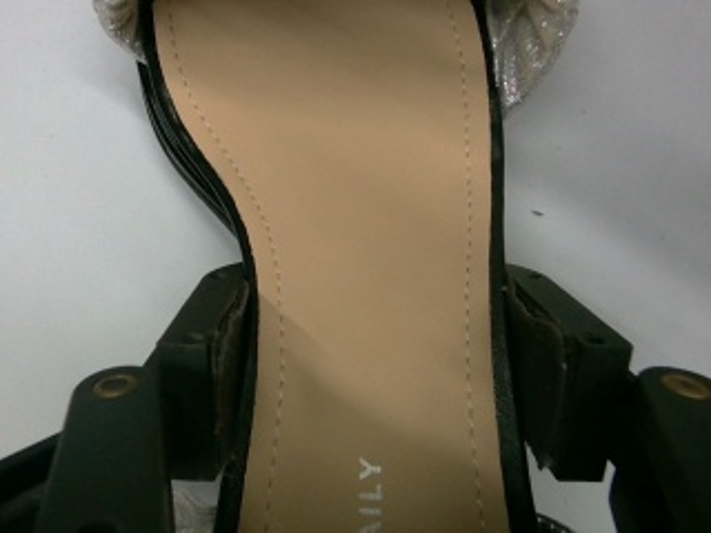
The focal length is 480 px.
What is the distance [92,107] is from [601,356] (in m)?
0.126

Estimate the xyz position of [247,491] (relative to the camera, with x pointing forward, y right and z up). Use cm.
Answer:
(7.3, -1.7, -3.5)

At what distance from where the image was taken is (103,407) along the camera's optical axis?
0.195 ft

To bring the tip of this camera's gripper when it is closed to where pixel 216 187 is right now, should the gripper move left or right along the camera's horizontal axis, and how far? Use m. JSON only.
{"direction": "left", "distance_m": 0.028}

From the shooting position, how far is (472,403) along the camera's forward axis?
8.1 cm

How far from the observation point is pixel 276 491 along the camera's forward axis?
7.4 cm

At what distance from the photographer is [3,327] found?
11.3 cm

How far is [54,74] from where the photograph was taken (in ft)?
0.395

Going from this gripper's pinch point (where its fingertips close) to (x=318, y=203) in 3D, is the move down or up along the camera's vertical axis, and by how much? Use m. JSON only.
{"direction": "up", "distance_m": 0.020}

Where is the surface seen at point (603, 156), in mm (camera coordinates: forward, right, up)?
(128, 64, 28)

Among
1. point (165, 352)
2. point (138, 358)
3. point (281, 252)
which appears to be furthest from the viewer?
point (138, 358)

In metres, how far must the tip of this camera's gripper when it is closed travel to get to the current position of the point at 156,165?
0.063

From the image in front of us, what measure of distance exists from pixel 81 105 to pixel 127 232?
0.036m

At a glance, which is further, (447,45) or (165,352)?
(447,45)

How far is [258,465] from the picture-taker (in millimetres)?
75

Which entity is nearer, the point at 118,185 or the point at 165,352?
the point at 165,352

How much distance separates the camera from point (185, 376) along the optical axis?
0.219ft

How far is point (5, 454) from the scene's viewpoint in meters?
0.109

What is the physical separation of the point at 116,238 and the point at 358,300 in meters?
0.070

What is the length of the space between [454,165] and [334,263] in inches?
1.17

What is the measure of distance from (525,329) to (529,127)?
0.067 meters

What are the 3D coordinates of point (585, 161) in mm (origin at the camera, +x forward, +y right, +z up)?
(127, 59, 27)

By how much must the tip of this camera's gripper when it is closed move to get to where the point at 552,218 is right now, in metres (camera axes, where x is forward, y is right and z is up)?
(0.013, 0.047, 0.021)

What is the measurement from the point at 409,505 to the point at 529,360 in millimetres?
30

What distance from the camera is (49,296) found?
4.50 inches

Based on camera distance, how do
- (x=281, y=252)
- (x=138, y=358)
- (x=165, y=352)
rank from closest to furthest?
(x=165, y=352)
(x=281, y=252)
(x=138, y=358)

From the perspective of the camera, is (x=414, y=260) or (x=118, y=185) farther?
(x=118, y=185)
